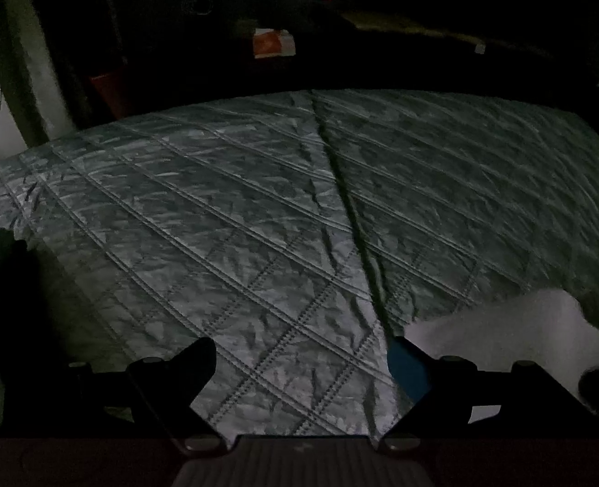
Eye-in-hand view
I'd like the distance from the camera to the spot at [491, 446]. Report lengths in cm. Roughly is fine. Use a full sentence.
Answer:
The distance between the lens and the spot at [491, 446] is 5 cm.
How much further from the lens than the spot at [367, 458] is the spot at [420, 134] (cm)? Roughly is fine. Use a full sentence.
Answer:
Along the optical axis, the spot at [420, 134] is offset behind the spot at [367, 458] by 37 cm.
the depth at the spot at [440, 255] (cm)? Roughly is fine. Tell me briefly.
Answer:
The spot at [440, 255] sits 29 cm from the camera.
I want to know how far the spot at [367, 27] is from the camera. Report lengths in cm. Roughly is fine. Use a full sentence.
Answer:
Seen from the camera, the spot at [367, 27] lies at a depth of 79 cm.
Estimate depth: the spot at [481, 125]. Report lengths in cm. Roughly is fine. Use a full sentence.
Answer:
The range from the camera to the spot at [481, 125] is 45 cm.
